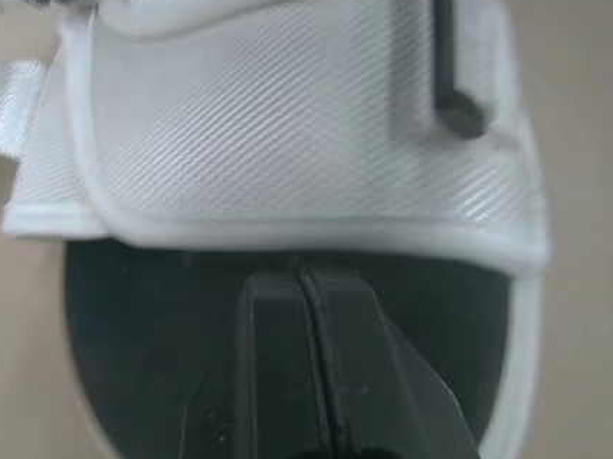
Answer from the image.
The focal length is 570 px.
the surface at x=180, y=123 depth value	5 inches
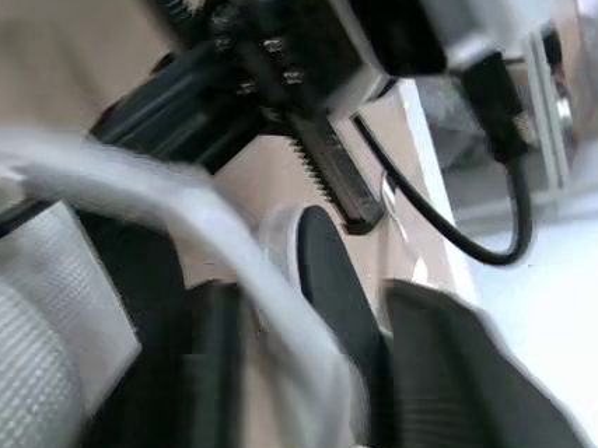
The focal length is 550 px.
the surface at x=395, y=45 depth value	6 inches
